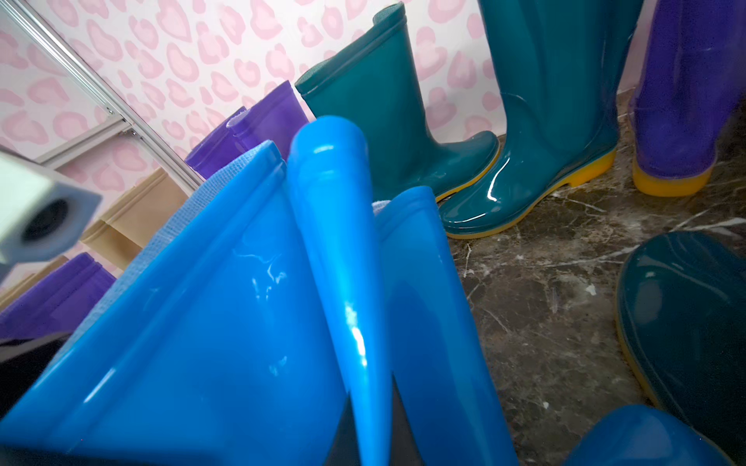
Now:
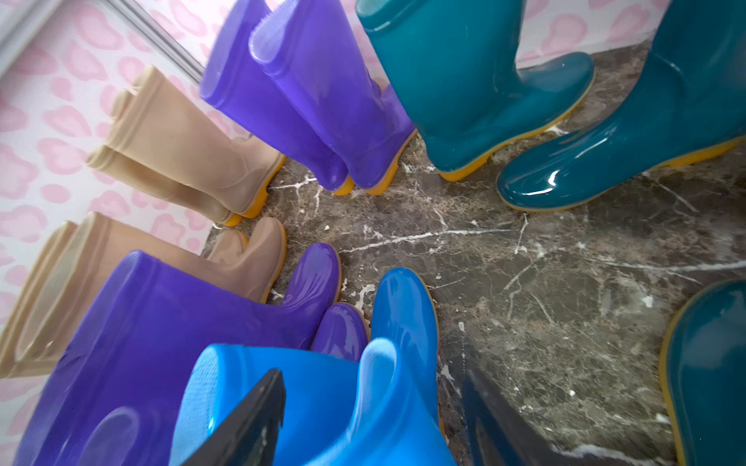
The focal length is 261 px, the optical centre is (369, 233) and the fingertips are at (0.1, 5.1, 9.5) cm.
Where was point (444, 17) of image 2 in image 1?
[355, 85]
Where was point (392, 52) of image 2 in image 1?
[323, 108]
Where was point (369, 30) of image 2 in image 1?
[304, 94]
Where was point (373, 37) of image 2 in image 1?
[308, 99]
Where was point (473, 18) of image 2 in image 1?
[376, 88]
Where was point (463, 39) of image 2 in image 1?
[373, 101]
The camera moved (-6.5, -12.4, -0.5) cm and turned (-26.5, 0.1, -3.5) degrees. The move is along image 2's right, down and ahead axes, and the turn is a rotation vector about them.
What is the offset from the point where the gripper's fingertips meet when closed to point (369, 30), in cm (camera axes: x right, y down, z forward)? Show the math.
In image 1: (304, 94)
Lens distortion: small
Corrected for the turn = (304, 94) rotated by (26.5, -0.1, 3.5) degrees = (287, -141)
Parallax in y = -141 − 30 = -171 px
Pixels from centre = -141 − 233 = -374 px
Depth = (focal length × move down − pixels from centre × move ahead) / parallax = (261 × (-12.4) − (-374) × (-0.5)) / (-171) = (-3236.4 − 187) / (-171) = -3423.4 / (-171) = 20.0 cm
Right of the camera ≈ 0.0 cm
Down from the camera ≈ -14.6 cm
From the fingertips = (right, down, depth) − fingertips = (0.0, -14.6, 20.0) − (0.1, 5.1, 9.5) = (-0.1, -19.7, 10.5) cm
Between the fingers? no
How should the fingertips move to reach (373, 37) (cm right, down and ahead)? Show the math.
In image 1: (308, 99)
Lens distortion: small
Corrected for the turn = (308, 99) rotated by (26.5, -0.1, 3.5) degrees = (294, -129)
Parallax in y = -129 − 37 = -166 px
Pixels from centre = -129 − 233 = -362 px
Depth = (focal length × move down − pixels from centre × move ahead) / parallax = (261 × (-12.4) − (-362) × (-0.5)) / (-166) = (-3236.4 − 181) / (-166) = -3417.4 / (-166) = 20.6 cm
Right of the camera ≈ 0.3 cm
Down from the camera ≈ -14.5 cm
From the fingertips = (right, down, depth) − fingertips = (0.3, -14.5, 20.6) − (0.1, 5.1, 9.5) = (0.2, -19.6, 11.1) cm
Between the fingers? no
